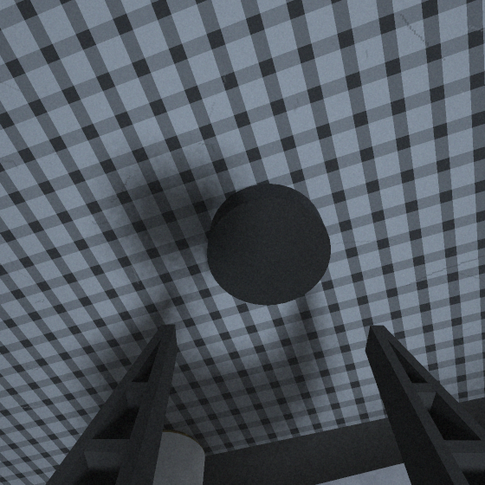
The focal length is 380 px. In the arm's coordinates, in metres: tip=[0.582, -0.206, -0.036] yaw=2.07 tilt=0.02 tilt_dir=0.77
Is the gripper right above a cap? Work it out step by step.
Cap: at (268, 245)
Where the gripper would land: (263, 251)
Gap right in the image ≈ 0.003 m
Gap up in the image ≈ 0.003 m
Image right, in the arm's axes = (cos(yaw), sin(yaw)) = (cos(2.07), sin(2.07)) = (-0.479, 0.878)
Image up, in the arm's axes = (-sin(yaw), cos(yaw)) = (-0.878, -0.479)
Move = gap right * image right + gap up * image up = 0.003 * (-0.479, 0.878) + 0.003 * (-0.878, -0.479) = (-0.004, 0.001) m
New position = tip + move = (0.582, -0.206) + (-0.004, 0.001) = (0.578, -0.205) m
Length of the move = sqrt((-0.004)^2 + 0.001^2) = 0.004 m
Lined up (within 0.02 m)? 0.004 < 0.02, so yes
